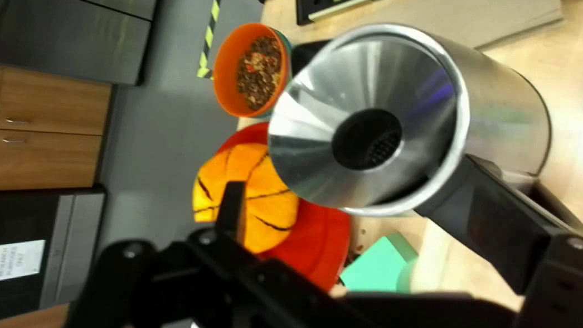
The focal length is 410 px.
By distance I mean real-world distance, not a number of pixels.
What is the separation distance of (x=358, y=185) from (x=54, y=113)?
7.977 ft

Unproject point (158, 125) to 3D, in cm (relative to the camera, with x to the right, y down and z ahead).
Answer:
(-77.7, -22.4, 237.2)

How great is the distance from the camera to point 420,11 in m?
0.443

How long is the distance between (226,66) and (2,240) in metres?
2.224

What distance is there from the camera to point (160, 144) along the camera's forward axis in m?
2.352

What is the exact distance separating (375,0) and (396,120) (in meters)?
0.309

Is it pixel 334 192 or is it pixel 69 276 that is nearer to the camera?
pixel 334 192

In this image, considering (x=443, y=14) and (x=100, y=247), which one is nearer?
(x=443, y=14)

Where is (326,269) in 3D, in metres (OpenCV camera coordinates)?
(0.043, 0.129, 0.508)

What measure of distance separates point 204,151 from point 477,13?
1.826 meters

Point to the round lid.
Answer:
(300, 141)

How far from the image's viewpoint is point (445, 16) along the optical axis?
426 mm

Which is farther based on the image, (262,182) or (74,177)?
(74,177)

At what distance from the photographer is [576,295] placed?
89 mm

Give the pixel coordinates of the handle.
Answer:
[490,219]

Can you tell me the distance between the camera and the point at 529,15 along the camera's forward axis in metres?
0.376

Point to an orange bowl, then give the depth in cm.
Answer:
(228, 75), 55.1 cm

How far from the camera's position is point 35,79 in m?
2.115

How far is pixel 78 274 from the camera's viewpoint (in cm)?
253.3

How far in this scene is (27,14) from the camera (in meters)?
1.880
